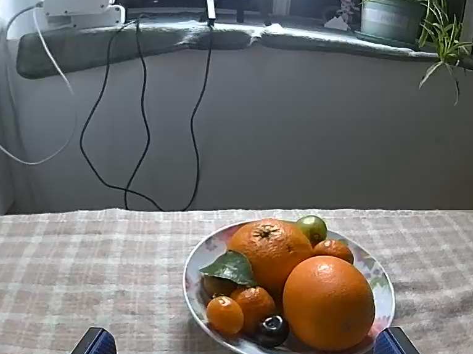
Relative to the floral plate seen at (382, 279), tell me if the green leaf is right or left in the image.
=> left
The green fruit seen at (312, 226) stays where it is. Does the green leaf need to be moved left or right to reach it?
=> right
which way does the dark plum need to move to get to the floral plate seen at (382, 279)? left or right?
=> right
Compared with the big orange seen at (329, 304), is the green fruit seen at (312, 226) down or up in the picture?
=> up
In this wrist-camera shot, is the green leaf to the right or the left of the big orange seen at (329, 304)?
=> left
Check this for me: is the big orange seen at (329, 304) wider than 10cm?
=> No.
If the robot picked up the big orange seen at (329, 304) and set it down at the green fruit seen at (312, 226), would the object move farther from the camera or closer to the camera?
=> farther
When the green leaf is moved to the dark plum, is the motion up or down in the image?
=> down
